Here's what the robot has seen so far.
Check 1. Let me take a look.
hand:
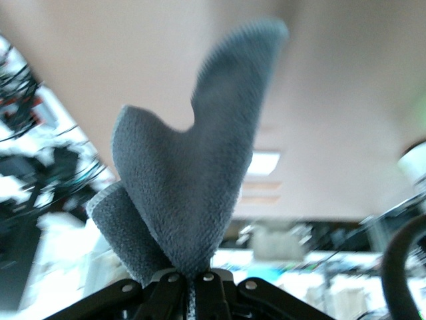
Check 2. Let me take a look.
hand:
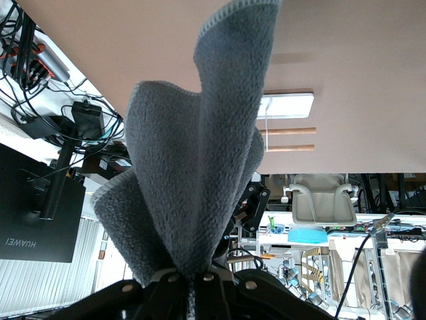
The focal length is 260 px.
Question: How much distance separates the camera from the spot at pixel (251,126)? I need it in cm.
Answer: 13.0

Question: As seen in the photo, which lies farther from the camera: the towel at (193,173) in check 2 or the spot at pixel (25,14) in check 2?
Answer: spot at pixel (25,14) in check 2

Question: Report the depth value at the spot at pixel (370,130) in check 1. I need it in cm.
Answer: 63.1

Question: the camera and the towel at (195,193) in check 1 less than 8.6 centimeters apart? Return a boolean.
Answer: false

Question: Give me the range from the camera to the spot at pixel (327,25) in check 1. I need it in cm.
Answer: 41.8

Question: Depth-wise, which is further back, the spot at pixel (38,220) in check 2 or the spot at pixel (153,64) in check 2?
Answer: spot at pixel (38,220) in check 2

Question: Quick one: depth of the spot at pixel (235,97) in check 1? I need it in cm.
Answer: 14.7

